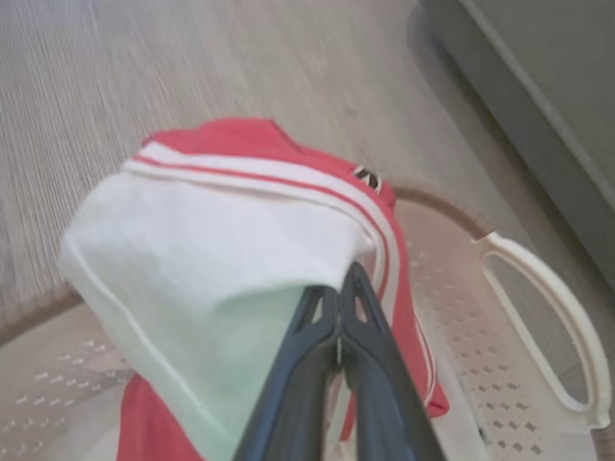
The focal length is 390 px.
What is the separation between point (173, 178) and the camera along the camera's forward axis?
0.420 feet

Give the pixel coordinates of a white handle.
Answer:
(559, 325)

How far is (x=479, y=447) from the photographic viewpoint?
275 millimetres

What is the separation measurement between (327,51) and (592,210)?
1.112 ft

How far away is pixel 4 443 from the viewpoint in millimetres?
187

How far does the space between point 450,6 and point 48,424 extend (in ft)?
1.44

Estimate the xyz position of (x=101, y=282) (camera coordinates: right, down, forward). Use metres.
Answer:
(-0.064, 0.016, 0.128)

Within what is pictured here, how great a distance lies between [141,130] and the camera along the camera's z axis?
15.75 inches

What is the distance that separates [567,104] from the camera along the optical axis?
28.4 cm

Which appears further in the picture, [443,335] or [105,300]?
[443,335]

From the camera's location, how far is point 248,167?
124mm

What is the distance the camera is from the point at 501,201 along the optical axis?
42.2 centimetres

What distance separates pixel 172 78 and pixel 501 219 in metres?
0.39

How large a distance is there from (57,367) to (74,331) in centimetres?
2.5

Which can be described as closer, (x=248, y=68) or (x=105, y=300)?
(x=105, y=300)

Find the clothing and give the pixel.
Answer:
(218, 268)

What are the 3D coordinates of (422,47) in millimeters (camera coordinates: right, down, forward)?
(150, -243, 492)

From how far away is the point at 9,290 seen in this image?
333mm

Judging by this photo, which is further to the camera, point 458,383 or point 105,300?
point 458,383
